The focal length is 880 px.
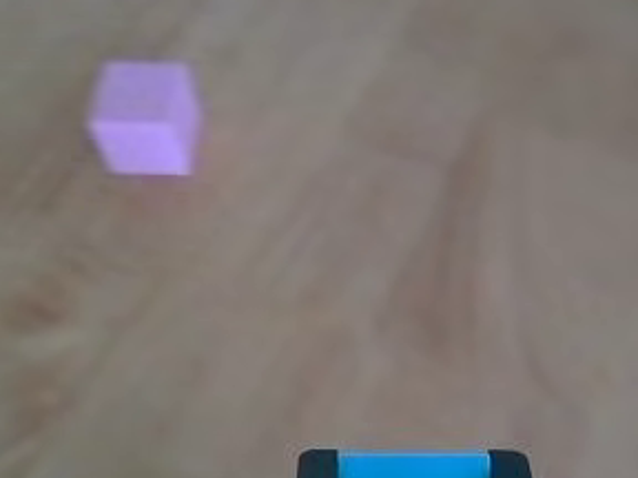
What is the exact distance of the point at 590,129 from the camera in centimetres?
33.2

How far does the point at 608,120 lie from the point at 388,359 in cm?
13.1

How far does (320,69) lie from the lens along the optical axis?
1.183 feet

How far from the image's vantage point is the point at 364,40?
1.207ft

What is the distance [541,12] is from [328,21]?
90 millimetres

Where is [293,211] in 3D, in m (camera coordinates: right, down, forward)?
(-0.009, -0.010, 0.324)

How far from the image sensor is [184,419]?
28.4 cm

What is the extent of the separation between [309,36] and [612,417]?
0.199 meters

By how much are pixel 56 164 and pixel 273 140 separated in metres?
0.085

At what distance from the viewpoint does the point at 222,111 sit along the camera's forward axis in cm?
35.3

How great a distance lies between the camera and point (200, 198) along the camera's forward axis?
0.331m

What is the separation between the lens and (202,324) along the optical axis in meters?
0.302

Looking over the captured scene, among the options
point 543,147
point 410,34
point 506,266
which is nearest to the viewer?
point 506,266

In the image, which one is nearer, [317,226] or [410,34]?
[317,226]

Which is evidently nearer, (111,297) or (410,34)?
(111,297)

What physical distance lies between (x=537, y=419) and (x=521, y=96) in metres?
0.135

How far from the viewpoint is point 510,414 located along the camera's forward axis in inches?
10.76

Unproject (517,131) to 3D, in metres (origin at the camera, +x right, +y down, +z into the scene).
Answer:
(0.076, -0.041, 0.334)

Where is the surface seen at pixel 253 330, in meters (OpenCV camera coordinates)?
(-0.022, 0.031, 0.298)

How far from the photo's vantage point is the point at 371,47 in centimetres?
36.5

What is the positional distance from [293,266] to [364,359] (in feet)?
0.145

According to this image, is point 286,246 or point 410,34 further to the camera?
point 410,34

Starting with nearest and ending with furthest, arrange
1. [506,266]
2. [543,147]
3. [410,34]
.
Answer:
[506,266] → [543,147] → [410,34]
